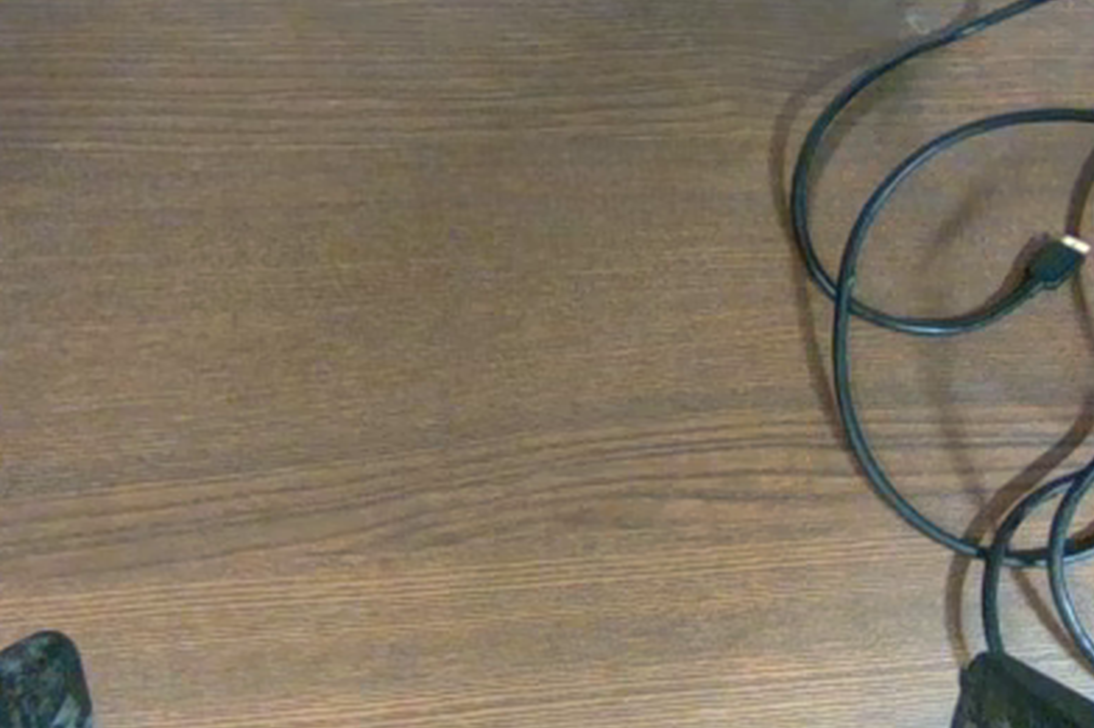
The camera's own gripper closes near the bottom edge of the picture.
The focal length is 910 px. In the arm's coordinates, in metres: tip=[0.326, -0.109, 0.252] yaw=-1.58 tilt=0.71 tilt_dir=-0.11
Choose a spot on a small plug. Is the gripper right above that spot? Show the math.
Small plug: at (1056, 260)
Where the gripper would land: (473, 630)
Error right in the picture ≈ 0.256 m
Error up in the picture ≈ 0.160 m
Picture right, in the arm's axes = (cos(yaw), sin(yaw)) = (cos(-1.58), sin(-1.58)) = (-0.009, -1.000)
Picture up, in the arm's axes = (-sin(yaw), cos(yaw)) = (1.000, -0.009)
Move = error right · picture right + error up · picture up = 0.256 · (-0.009, -1.000) + 0.160 · (1.000, -0.009) = (0.158, -0.257) m
Goal = tip + move = (0.326, -0.109) + (0.158, -0.257) = (0.484, -0.366) m
Length of the move = √(0.158² + (-0.257)²) = 0.302 m
Lined up (within 0.02 m)? 0.302 ≥ 0.02, so no
